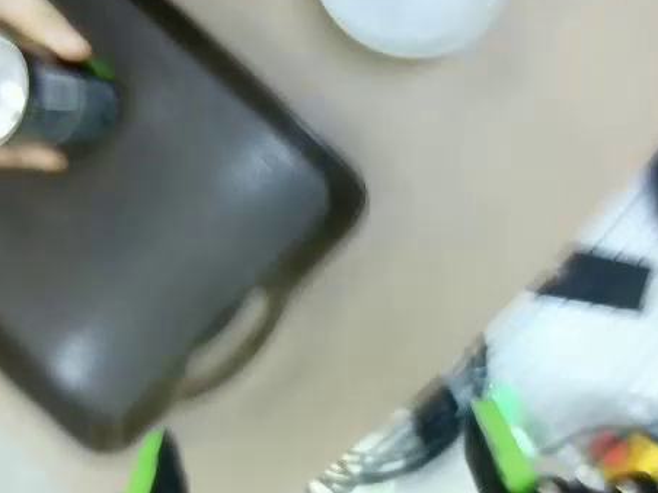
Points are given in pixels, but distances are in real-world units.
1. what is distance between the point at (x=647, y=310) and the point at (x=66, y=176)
Approx. 616mm.
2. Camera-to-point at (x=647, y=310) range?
Approx. 553mm.
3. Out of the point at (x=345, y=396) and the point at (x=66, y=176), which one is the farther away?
The point at (x=345, y=396).
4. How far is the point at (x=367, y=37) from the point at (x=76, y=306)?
Approx. 261mm.
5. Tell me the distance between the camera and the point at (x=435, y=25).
Approx. 300mm.
